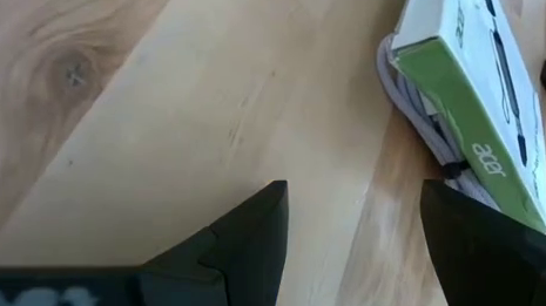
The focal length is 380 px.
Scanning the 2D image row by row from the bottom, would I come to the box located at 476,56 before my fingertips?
No.

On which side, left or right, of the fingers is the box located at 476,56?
Right.

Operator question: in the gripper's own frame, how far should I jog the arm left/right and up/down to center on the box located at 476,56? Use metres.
Right: 0.040 metres and up: 0.036 metres.

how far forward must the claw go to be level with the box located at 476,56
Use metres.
0.029 metres.

